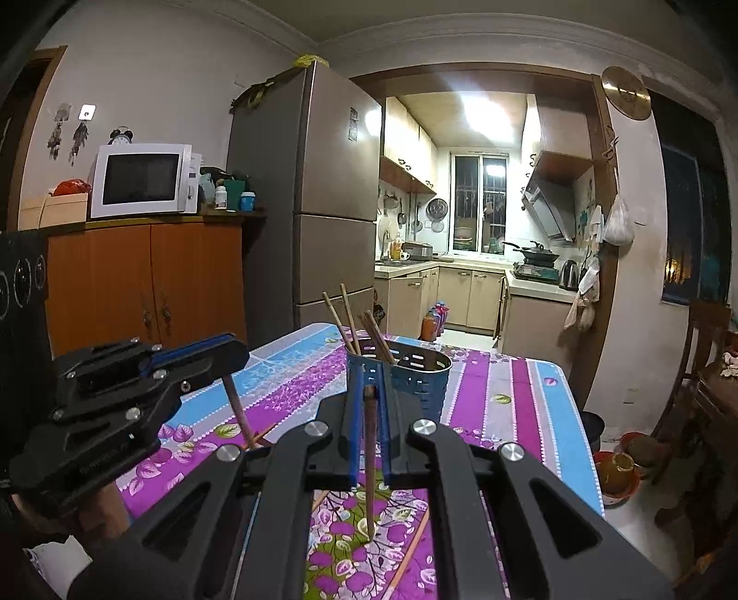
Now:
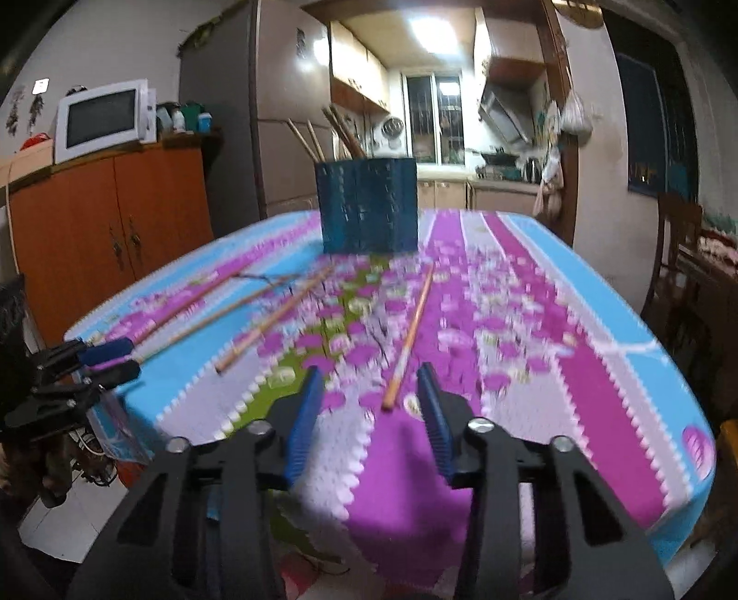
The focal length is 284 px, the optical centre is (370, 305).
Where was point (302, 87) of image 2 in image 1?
[350, 173]
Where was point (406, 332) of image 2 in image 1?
[397, 565]
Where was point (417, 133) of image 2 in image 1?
[460, 216]
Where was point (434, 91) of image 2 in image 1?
[480, 173]
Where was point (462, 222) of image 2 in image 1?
[489, 380]
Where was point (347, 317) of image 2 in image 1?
[354, 537]
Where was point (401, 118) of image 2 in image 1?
[446, 200]
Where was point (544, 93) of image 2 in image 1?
[589, 191]
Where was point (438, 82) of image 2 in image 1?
[486, 164]
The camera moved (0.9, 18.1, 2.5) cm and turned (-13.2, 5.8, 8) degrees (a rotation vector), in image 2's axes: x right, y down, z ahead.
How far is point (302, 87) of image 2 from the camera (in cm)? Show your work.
Match in image 1: (350, 173)
Lens distortion: too large to triangulate
Estimated depth ≈ 98.9 cm
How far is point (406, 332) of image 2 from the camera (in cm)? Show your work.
Match in image 1: (397, 565)
Lens distortion: too large to triangulate
Estimated depth ≈ 22.2 cm
